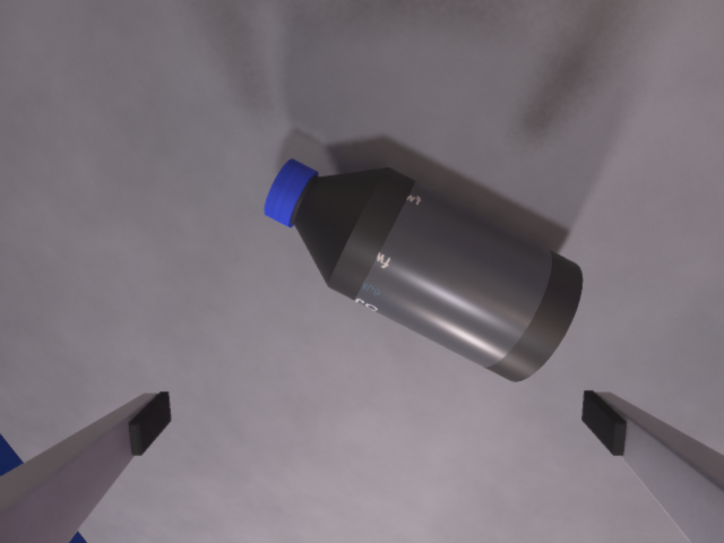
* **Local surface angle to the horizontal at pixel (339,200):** 53 degrees
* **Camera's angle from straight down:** 32 degrees
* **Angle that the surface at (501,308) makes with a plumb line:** 67 degrees
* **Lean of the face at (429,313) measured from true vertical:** 81 degrees
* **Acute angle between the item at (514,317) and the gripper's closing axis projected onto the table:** 25 degrees
